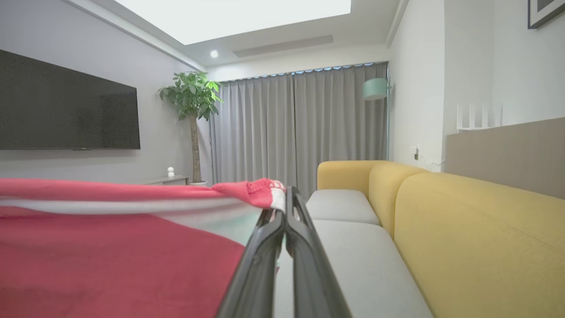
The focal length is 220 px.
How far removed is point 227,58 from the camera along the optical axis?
3.48 m

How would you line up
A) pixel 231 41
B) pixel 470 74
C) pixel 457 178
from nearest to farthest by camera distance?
pixel 457 178, pixel 470 74, pixel 231 41

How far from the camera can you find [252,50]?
128.47 inches

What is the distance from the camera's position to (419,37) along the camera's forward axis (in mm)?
1745

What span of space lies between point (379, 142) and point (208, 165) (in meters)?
2.82

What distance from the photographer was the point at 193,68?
3.49 m

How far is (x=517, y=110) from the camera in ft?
3.42

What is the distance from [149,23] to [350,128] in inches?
113.91

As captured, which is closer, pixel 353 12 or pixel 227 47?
pixel 353 12

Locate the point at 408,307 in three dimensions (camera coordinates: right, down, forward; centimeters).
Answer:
(34.7, 36.4, 59.3)

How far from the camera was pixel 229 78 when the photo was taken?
3.68 m

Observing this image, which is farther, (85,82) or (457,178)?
(85,82)

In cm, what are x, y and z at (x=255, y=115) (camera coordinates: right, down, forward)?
(-46.9, -103.7, 366.8)

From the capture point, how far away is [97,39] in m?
2.07

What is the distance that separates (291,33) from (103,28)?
209.3 centimetres

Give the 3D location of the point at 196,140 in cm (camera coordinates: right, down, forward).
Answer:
(-130.4, -54.2, 327.4)

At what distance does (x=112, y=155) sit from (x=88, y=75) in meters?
0.78

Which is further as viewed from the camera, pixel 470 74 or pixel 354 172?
pixel 354 172

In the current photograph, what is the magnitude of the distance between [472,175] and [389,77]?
240.0 cm

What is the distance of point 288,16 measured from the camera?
2.41m

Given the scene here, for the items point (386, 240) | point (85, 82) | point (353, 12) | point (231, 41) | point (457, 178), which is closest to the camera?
point (457, 178)

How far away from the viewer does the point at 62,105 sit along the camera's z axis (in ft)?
5.79

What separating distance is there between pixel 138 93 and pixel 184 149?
961 millimetres
